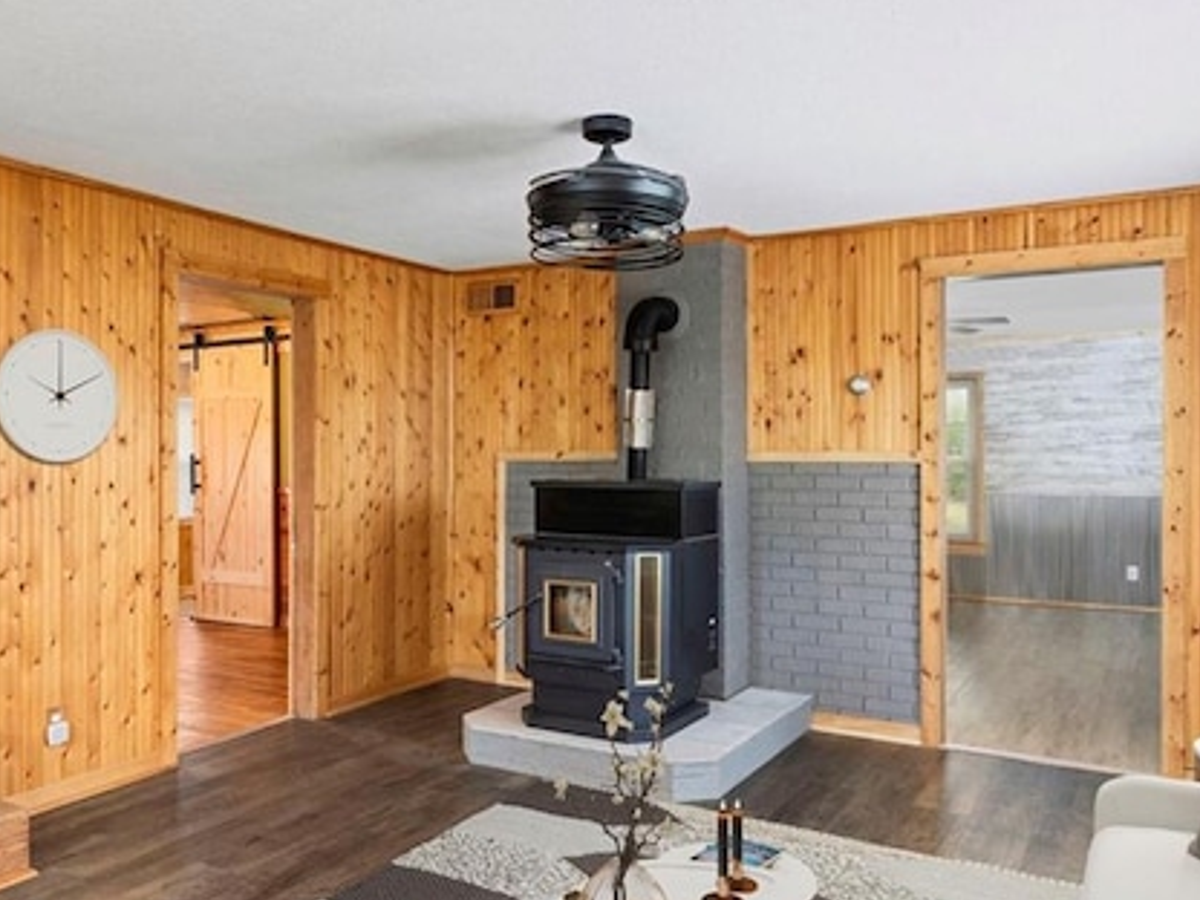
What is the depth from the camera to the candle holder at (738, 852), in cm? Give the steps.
Opposite edges: (731, 804), (749, 894)
Actual span across the view: about 23.1 cm
Span in the image = sqrt((749 - 731)^2 + (894 - 804)^2) = 92 px
Focal length: about 970 px
Depth = focal length * actual span / span in the image = 970 * 23.1 / 92 = 243.6 cm
